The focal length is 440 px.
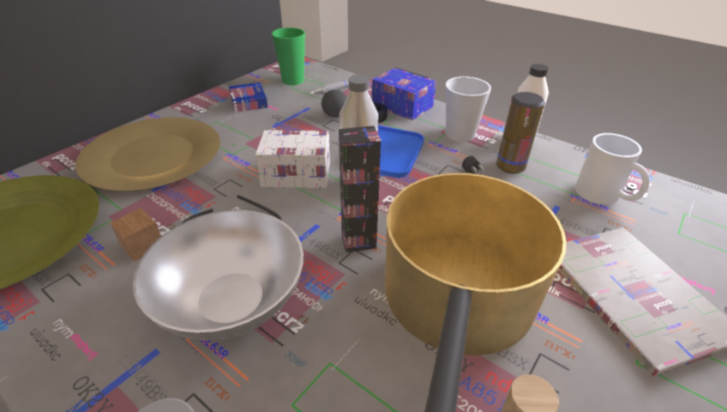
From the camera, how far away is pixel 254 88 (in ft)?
3.232

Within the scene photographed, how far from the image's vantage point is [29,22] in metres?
0.759

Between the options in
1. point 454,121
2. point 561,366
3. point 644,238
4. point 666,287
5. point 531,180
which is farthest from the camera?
point 454,121

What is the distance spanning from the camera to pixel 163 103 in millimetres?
1017

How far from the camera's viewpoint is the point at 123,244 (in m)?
0.614

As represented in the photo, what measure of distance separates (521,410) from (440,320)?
0.383 feet

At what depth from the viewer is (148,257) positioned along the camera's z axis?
53.6cm

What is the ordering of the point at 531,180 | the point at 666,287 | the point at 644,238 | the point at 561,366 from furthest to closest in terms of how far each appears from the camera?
the point at 531,180
the point at 644,238
the point at 666,287
the point at 561,366

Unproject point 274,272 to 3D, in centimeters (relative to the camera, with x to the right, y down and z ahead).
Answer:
(-11.6, 8.7, 58.4)

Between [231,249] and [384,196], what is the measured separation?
260 millimetres

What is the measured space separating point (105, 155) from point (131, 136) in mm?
72

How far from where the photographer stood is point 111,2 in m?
0.848

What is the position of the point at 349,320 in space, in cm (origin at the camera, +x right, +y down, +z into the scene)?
(-1.7, 14.0, 54.3)

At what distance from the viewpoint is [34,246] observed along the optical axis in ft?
2.064

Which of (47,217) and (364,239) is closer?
(364,239)

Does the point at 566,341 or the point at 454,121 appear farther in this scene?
the point at 454,121

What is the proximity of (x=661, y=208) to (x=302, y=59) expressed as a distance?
2.548 feet

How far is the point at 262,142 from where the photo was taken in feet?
2.417

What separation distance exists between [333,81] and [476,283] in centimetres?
67.4

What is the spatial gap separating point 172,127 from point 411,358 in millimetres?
660

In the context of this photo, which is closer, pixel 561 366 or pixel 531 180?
pixel 561 366

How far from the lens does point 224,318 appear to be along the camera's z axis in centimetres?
53.9

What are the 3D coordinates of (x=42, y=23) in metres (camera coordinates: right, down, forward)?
(-0.559, -0.317, 0.774)
